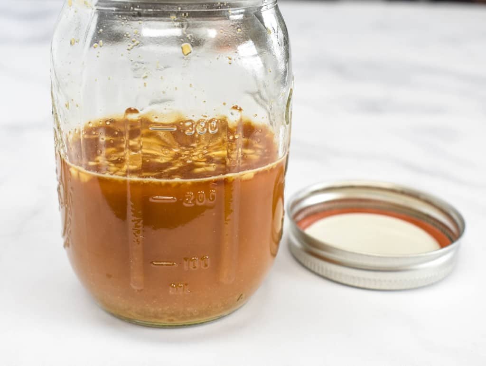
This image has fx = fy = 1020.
What would you say the width of the brown sauce in jar at [170, 213] is? -> 0.08m
How long is the metal canning lid at [383, 208], as best you can tell? -> 0.07m
